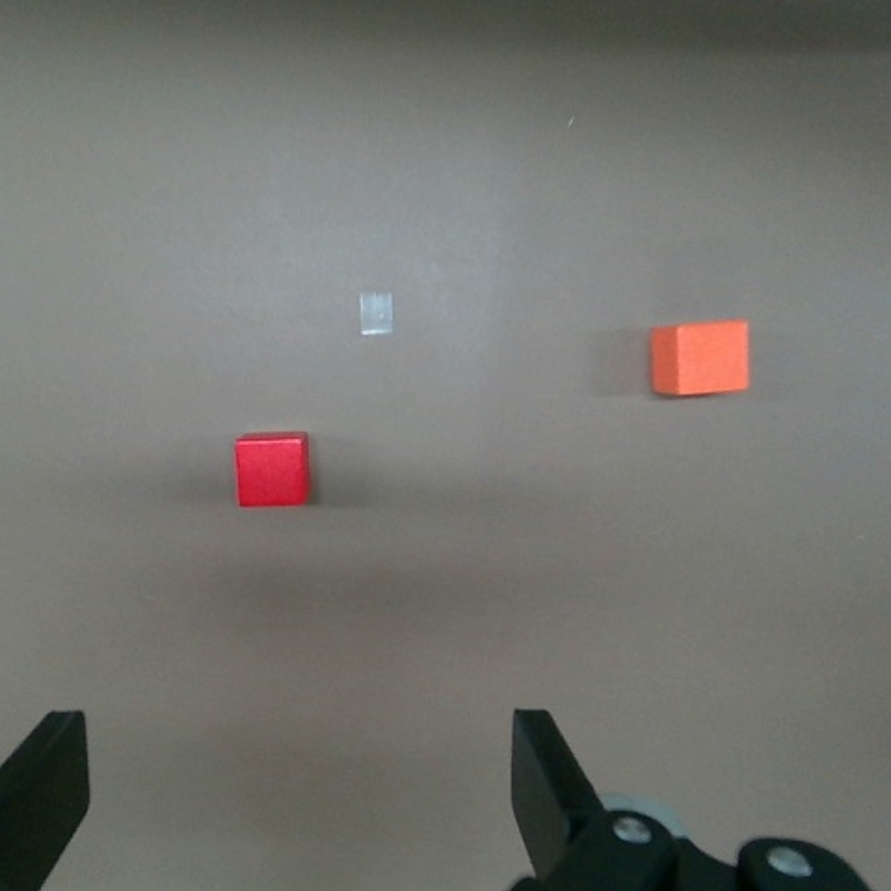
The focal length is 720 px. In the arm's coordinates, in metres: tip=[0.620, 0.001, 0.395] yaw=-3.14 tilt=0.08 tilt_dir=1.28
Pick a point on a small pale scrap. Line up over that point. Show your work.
Small pale scrap: pixel (374, 302)
Going straight down, the gripper lands at: (344, 451)
Gap right in the picture ≈ 0.024 m
Gap up in the picture ≈ 0.114 m
Picture right, in the arm's axes = (cos(yaw), sin(yaw)) = (cos(-3.14), sin(-3.14)) = (-1.000, -0.002)
Picture up, in the arm's axes = (-sin(yaw), cos(yaw)) = (0.002, -1.000)
Move = gap right × picture right + gap up × picture up = 0.024 × (-1.000, -0.002) + 0.114 × (0.002, -1.000) = (-0.024, -0.114) m
New position = tip + move = (0.620, 0.001) + (-0.024, -0.114) = (0.596, -0.113) m
Distance to move = √((-0.024)² + (-0.114)²) = 0.116 m
Already lined up (within 0.02 m)? 0.116 ≥ 0.02, so no
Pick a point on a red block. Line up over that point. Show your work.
Red block: pixel (272, 460)
Going straight down, the gripper lands at: (344, 451)
Gap right in the picture ≈ -0.051 m
Gap up in the picture ≈ 0.001 m
Picture right, in the arm's axes = (cos(yaw), sin(yaw)) = (cos(-3.14), sin(-3.14)) = (-1.000, -0.002)
Picture up, in the arm's axes = (-sin(yaw), cos(yaw)) = (0.002, -1.000)
Move = gap right × picture right + gap up × picture up = -0.051 × (-1.000, -0.002) + 0.001 × (0.002, -1.000) = (0.051, -0.001) m
New position = tip + move = (0.620, 0.001) + (0.051, -0.001) = (0.671, 0.000) m
Distance to move = √(0.051² + (-0.001)²) = 0.051 m
Already lined up (within 0.02 m)? 0.051 ≥ 0.02, so no
